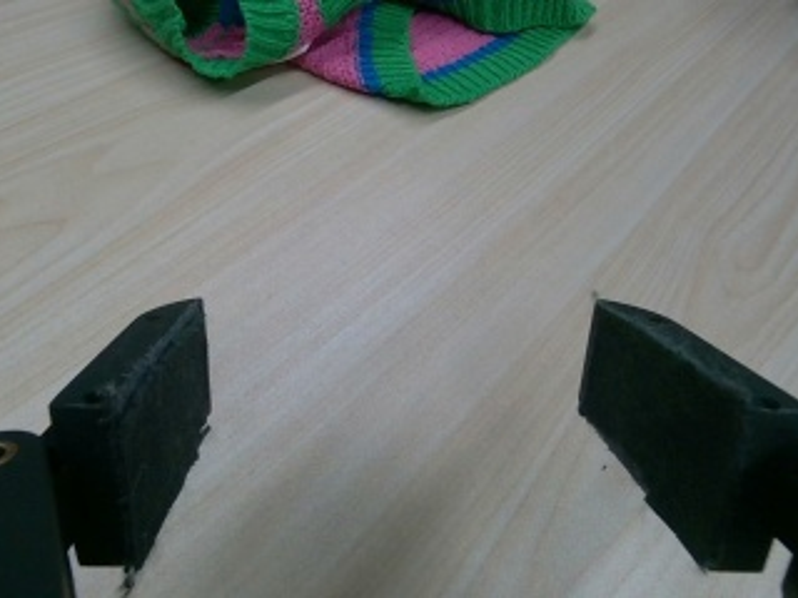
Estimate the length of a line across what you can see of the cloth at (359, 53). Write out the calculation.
Real size ≈ 16.5 cm
Edges: (170, 53), (552, 53)
Size in the image = 552 − 170 = 382 px
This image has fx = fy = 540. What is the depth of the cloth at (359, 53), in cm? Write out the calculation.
Distance = focal length × real size / size in the image = 540 × 16.5 / 382 = 23.3 cm
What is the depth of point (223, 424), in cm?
13.8
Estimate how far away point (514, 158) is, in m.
0.204
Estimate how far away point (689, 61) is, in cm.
25.1
